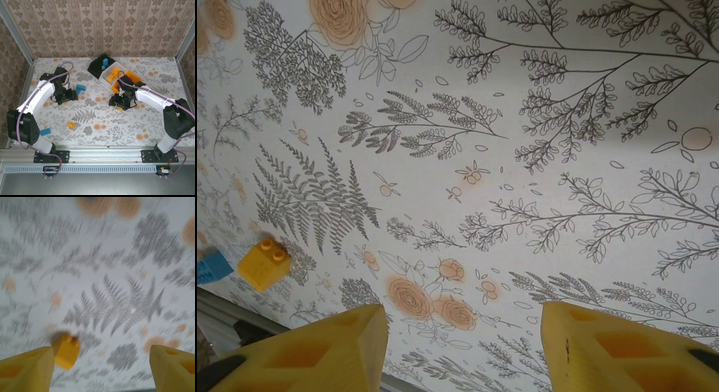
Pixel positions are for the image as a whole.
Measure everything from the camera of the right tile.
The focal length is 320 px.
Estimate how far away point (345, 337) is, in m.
0.07
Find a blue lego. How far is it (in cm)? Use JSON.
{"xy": [209, 267], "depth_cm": 37.7}
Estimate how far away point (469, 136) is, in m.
0.16
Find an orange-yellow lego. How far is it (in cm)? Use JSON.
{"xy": [264, 263], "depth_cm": 29.2}
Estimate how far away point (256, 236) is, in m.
0.32
